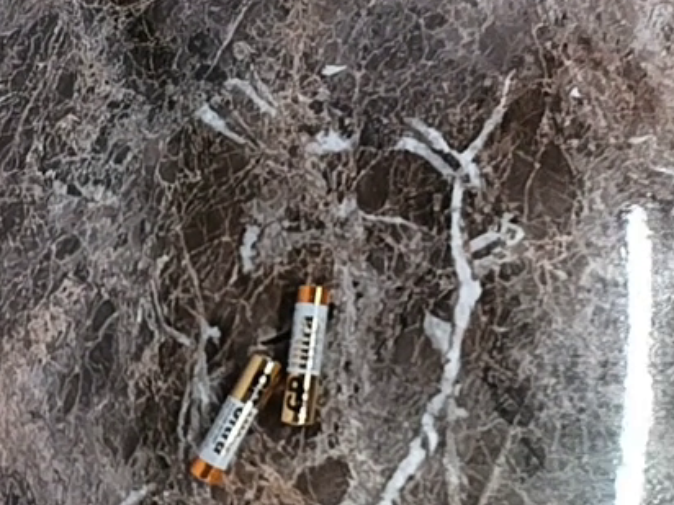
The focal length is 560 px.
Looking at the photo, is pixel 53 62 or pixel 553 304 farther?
pixel 53 62

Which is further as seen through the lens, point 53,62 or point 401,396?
point 53,62

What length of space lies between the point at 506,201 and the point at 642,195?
2.26 inches

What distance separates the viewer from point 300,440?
17.0cm

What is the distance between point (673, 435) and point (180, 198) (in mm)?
196

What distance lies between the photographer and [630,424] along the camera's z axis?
0.561 ft

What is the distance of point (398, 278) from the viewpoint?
18.4 centimetres

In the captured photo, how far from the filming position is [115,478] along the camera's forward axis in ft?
0.54

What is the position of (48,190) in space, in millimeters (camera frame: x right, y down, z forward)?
(-108, -24, 191)

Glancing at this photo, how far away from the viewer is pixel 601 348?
7.00 inches

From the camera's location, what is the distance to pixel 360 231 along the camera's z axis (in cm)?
18.8

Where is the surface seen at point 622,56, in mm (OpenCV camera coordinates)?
(123, -81, 209)

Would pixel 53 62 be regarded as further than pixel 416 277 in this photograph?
Yes

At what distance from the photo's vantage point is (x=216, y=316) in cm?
18.0

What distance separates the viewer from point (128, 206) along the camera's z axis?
18.9cm

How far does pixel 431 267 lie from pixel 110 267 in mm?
109

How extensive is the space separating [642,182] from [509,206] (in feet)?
0.19

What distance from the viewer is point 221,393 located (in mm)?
173

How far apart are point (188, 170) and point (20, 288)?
76mm

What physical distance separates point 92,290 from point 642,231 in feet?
0.66

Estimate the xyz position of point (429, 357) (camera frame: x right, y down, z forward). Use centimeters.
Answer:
(3.0, 3.3, 17.7)
